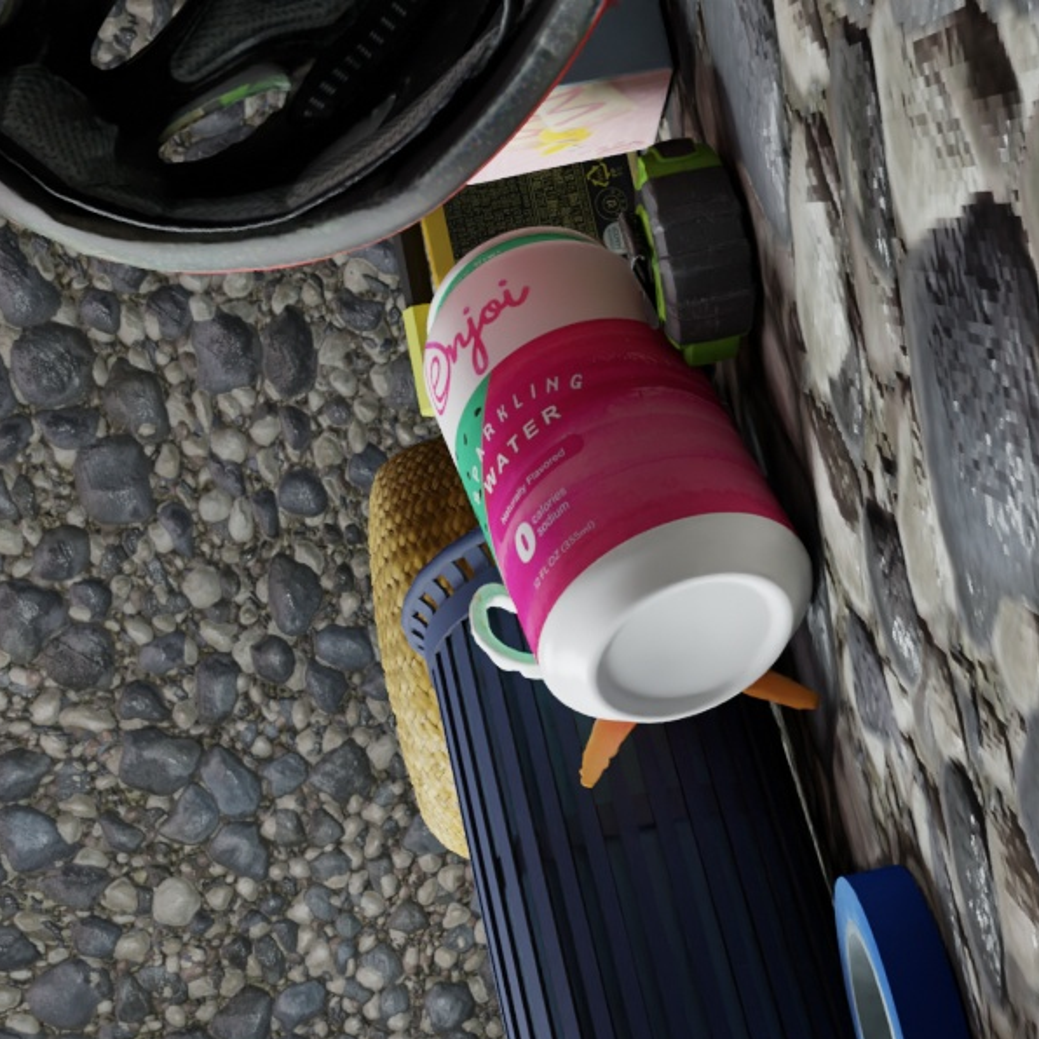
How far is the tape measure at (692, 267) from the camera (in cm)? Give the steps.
Opposite edges: (677, 138), (722, 361)
Real span ≈ 7.0 cm
Span in pixels = √((722 - 677)² + (361 - 138)²) = 227 px
Focal length ≈ 1600 px
Distance from the camera = focal length · real span / span in pixels = 1600 · 7.0 / 227 = 49.3 cm
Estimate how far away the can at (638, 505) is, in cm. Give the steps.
Opposite edges: (454, 264), (707, 711)
Real span ≈ 16.8 cm
Span in pixels = √((707 - 454)² + (711 - 264)²) = 514 px
Distance from the camera = focal length · real span / span in pixels = 1600 · 16.8 / 514 = 52.3 cm
